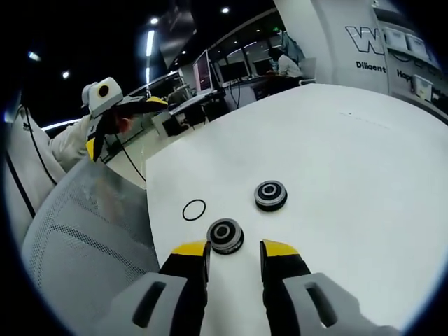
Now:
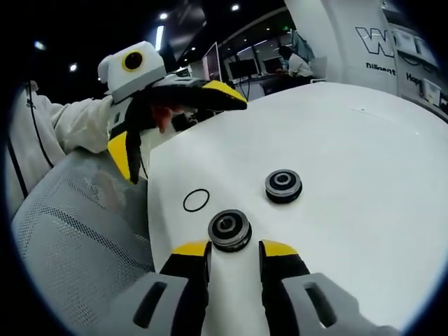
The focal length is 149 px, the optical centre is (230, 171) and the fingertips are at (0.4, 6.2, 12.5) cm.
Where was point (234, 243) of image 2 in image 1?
[229, 246]
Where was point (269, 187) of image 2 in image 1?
[258, 197]
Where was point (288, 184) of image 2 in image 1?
[274, 194]
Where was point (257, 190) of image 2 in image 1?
[247, 200]
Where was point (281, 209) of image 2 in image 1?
[270, 216]
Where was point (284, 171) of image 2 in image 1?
[270, 182]
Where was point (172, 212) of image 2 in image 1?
[172, 221]
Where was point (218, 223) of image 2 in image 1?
[215, 231]
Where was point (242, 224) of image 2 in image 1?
[235, 230]
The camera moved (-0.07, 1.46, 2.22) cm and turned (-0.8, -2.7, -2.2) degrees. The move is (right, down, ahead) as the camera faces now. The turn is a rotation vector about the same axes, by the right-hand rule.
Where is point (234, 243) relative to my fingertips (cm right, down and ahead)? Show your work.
Same point in image 1: (229, 246)
Lens distortion: small
Corrected for the turn = (229, 246) rotated by (0.8, 2.7, 2.2) degrees = (233, 243)
Disparity in x = 233 − 234 = -1 px, too small to triangulate
Depth ≈ 12.2 cm
Right of the camera ≈ 0.4 cm
Down from the camera ≈ 6.4 cm
Offset = (right, down, depth) − fingertips = (0.4, 6.4, 12.2) − (0.4, 6.2, 12.5) = (0.0, 0.2, -0.3) cm
Would the fingertips close on that exact spot? yes
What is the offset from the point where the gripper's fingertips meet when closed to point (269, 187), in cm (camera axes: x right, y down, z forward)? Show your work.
Same point in image 1: (258, 197)
Lens distortion: small
Corrected for the turn = (258, 197) rotated by (0.8, 2.7, 2.2) degrees = (264, 196)
Disparity in y = 196 − 187 = 9 px, too small to triangulate
Depth ≈ 15.9 cm
Right of the camera ≈ 4.4 cm
Down from the camera ≈ 1.7 cm
Offset = (right, down, depth) − fingertips = (4.4, 1.7, 15.9) − (0.4, 6.2, 12.5) = (4.0, -4.5, 3.4) cm
Would the fingertips close on that exact spot? no
